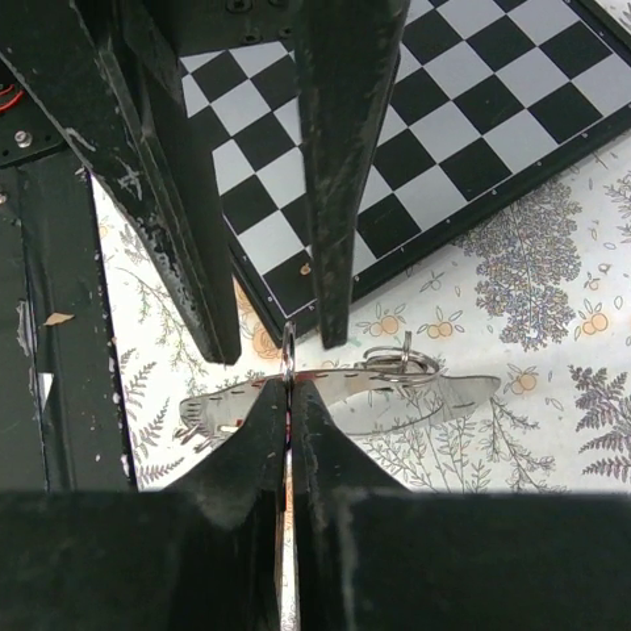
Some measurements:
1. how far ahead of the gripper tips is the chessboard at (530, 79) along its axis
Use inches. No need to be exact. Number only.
12
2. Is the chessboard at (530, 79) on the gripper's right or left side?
right
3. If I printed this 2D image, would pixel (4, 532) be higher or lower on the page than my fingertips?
lower
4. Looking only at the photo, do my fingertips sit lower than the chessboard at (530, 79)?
yes
